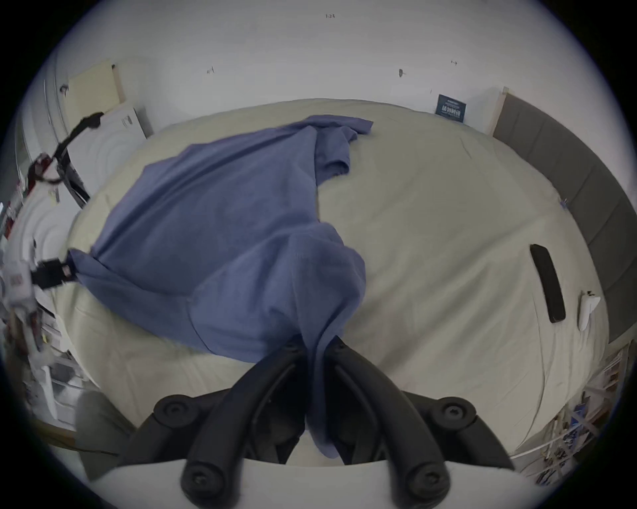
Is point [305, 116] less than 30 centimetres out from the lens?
No.

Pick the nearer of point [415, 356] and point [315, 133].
Point [415, 356].

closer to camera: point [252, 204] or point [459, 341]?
Point [459, 341].

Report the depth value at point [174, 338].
~14.5 centimetres.

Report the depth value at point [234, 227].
~21.8 centimetres.

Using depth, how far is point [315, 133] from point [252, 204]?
~20.6 centimetres.

